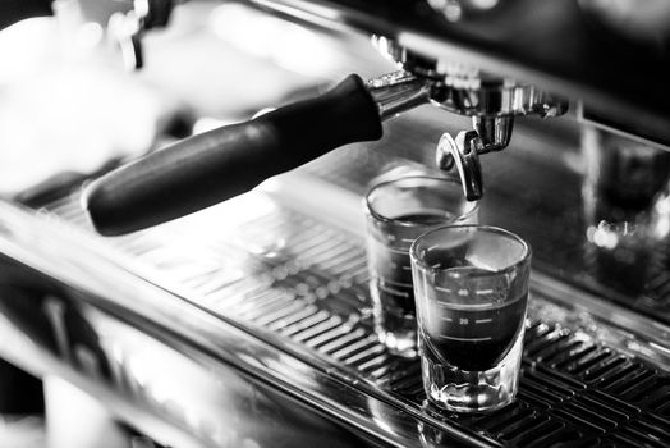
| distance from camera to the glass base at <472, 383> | 76 cm. |
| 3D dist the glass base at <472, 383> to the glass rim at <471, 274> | 5 cm. |
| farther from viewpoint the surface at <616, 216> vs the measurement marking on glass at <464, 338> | The surface at <616, 216>. |
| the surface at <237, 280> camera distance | 88 cm. |
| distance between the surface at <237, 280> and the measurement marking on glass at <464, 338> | 17 cm. |
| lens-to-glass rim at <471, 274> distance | 74 cm. |
